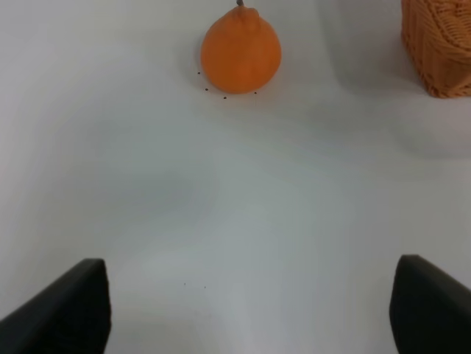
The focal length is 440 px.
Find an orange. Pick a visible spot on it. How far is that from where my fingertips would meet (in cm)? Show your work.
Where the fingertips would meet: pixel (251, 288), depth ≈ 12.4 cm
Orange: pixel (241, 51), depth ≈ 43.0 cm
Forward = object depth - fingertip depth = 43.0 - 12.4 = 30.6 cm
Right of the fingertips ≈ -0.2 cm
Down from the fingertips ≈ -15.3 cm
Straight-line distance = √(forward² + right² + down²) = √(30.6² + (-0.2)² + (-15.3)²) = 34.2 cm
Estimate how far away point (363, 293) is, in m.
0.36
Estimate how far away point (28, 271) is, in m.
0.37
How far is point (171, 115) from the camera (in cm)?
46.3
